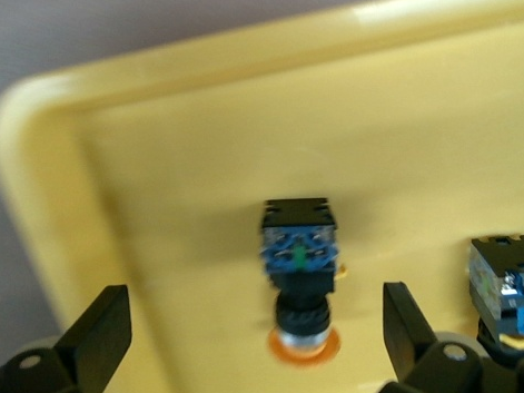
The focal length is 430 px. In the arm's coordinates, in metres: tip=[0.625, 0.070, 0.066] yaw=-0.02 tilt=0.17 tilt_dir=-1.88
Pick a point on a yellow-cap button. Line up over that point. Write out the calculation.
Yellow-cap button: pixel (300, 274)
Going straight down, the gripper lands at: (265, 240)
Error right in the picture ≈ 0.016 m
Error up in the picture ≈ -0.017 m
Picture right, in the arm's axes = (cos(yaw), sin(yaw)) = (cos(-0.02), sin(-0.02)) = (1.000, -0.020)
Picture up, in the arm's axes = (-sin(yaw), cos(yaw)) = (0.020, 1.000)
Move = error right × picture right + error up × picture up = 0.016 × (1.000, -0.020) + (-0.017) × (0.020, 1.000) = (0.016, -0.017) m
Target = tip + move = (0.625, 0.070) + (0.016, -0.017) = (0.641, 0.053) m
Length of the move = √(0.016² + (-0.017)²) = 0.023 m
Lined up before moving (within 0.02 m)? 0.023 ≥ 0.02, so no
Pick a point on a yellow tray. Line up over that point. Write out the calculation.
Yellow tray: pixel (206, 58)
Going straight down, the gripper lands at: (265, 240)
Error right in the picture ≈ -0.023 m
Error up in the picture ≈ 0.084 m
Picture right, in the arm's axes = (cos(yaw), sin(yaw)) = (cos(-0.02), sin(-0.02)) = (1.000, -0.020)
Picture up, in the arm's axes = (-sin(yaw), cos(yaw)) = (0.020, 1.000)
Move = error right × picture right + error up × picture up = -0.023 × (1.000, -0.020) + 0.084 × (0.020, 1.000) = (-0.021, 0.084) m
Target = tip + move = (0.625, 0.070) + (-0.021, 0.084) = (0.604, 0.154) m
Length of the move = √((-0.021)² + 0.084²) = 0.087 m
Lined up before moving (within 0.02 m)? 0.087 ≥ 0.02, so no
